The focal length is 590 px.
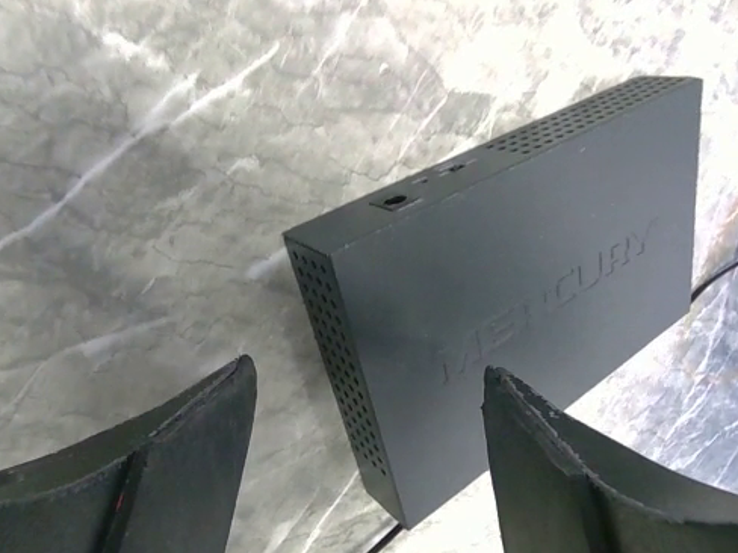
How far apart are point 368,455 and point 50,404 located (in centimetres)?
9.0

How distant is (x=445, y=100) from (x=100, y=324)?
11.4 cm

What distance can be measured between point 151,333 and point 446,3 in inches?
4.75

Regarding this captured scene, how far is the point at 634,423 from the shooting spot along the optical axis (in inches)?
11.91

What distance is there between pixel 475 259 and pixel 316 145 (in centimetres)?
5.4

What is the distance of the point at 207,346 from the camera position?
0.16 metres

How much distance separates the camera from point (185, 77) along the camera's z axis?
13.6cm

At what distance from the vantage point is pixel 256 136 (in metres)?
0.15

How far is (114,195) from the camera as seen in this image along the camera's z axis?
0.14 metres

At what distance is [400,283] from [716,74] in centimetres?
19.9

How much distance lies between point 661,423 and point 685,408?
0.03m

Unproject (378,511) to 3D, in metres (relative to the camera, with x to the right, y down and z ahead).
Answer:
(0.004, 0.085, 0.210)

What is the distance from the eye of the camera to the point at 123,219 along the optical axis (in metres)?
0.14

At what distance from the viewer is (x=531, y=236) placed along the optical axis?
0.18 m

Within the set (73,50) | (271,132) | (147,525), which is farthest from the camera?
(271,132)

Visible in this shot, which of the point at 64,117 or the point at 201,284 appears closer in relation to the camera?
the point at 64,117

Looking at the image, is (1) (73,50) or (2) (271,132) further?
(2) (271,132)

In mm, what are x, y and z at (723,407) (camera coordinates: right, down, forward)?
(228, 84, 366)

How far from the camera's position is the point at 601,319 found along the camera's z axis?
0.21 meters

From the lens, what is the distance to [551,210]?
0.594ft

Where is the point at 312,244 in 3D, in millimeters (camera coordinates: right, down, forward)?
(-14, -8, 149)

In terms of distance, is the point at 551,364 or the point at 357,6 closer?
the point at 357,6

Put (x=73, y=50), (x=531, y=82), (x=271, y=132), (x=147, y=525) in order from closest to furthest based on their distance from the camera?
(x=147, y=525)
(x=73, y=50)
(x=271, y=132)
(x=531, y=82)
